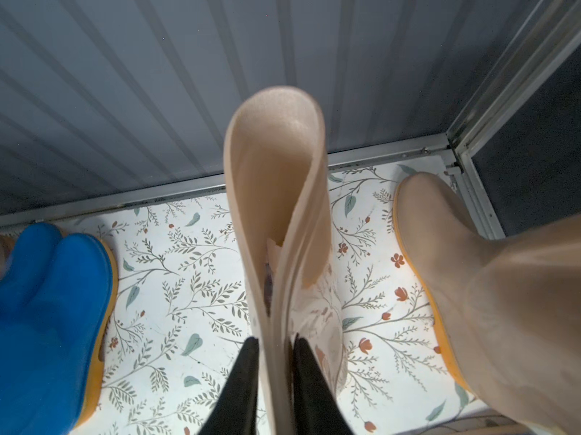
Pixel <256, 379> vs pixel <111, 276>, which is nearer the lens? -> pixel <256, 379>
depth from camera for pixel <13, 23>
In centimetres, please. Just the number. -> 18.7
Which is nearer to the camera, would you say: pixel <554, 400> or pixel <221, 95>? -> pixel <554, 400>
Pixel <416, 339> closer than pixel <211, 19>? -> no
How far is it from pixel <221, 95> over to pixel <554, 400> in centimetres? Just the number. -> 36.3
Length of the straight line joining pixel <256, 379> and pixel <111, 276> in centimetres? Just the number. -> 37.9
